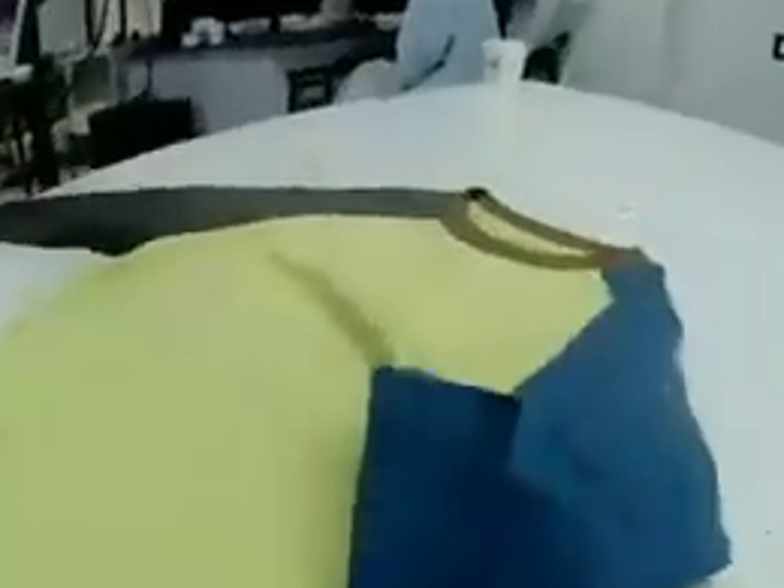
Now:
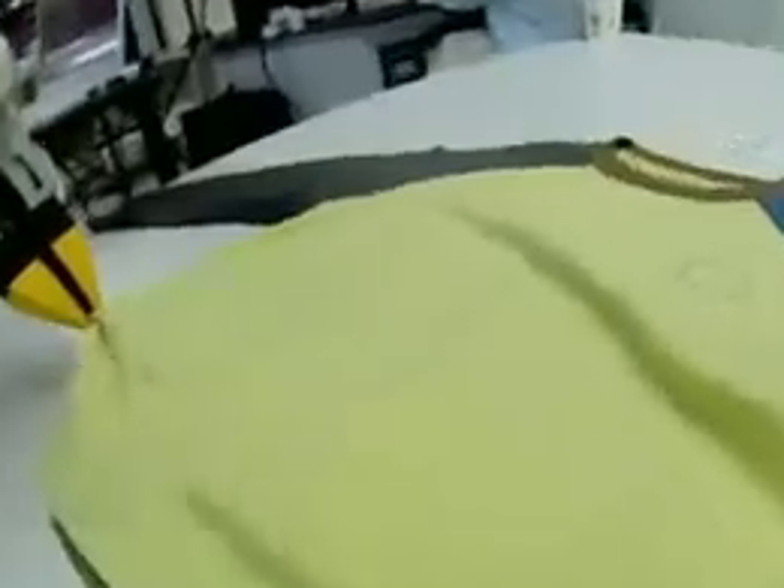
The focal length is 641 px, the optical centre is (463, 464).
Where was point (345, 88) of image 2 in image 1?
[249, 108]
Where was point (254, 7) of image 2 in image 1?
[180, 14]
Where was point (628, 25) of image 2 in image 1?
[532, 74]
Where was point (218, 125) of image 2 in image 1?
[123, 131]
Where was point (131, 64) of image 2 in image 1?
[23, 66]
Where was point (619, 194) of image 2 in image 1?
[456, 252]
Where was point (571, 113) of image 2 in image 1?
[440, 159]
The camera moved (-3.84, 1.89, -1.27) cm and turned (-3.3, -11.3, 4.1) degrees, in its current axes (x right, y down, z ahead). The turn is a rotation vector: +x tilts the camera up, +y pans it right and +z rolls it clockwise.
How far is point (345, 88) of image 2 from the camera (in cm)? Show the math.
Same point in image 1: (249, 108)
Lens distortion: too large to triangulate
Depth: about 203.0 cm
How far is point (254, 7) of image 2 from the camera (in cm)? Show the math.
Same point in image 1: (180, 14)
Lens distortion: too large to triangulate
Depth: about 218.2 cm
